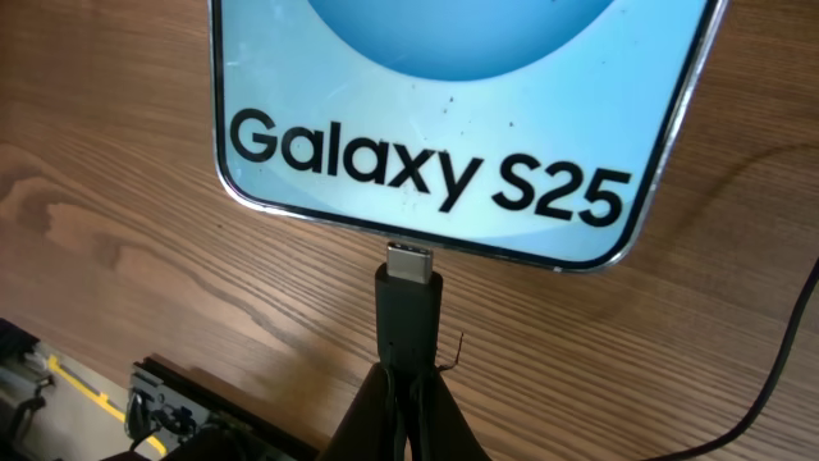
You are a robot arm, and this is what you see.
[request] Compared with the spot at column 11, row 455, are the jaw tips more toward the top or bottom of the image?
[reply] Top.
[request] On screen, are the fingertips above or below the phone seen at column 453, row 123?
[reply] Below.
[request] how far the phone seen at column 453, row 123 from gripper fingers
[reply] Around 6.1 cm.
